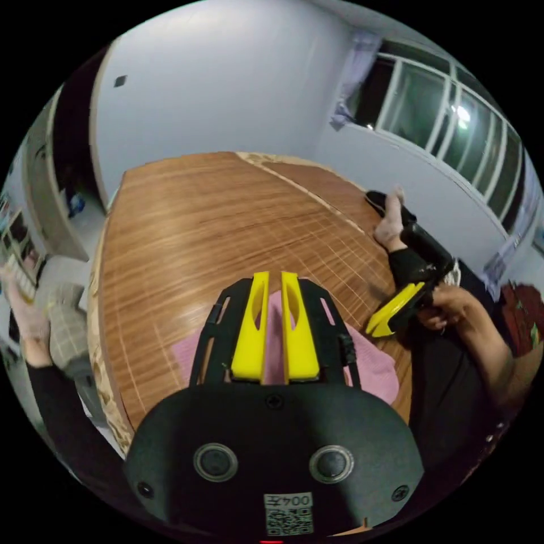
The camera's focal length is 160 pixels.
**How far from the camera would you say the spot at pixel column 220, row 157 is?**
36.2 in

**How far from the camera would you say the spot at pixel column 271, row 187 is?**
26.4 in

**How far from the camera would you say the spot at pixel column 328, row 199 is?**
28.6 in

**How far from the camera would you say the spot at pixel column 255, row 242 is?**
16.4 in

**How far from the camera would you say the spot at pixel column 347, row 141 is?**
60.3 in

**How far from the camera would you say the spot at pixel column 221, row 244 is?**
15.2 in

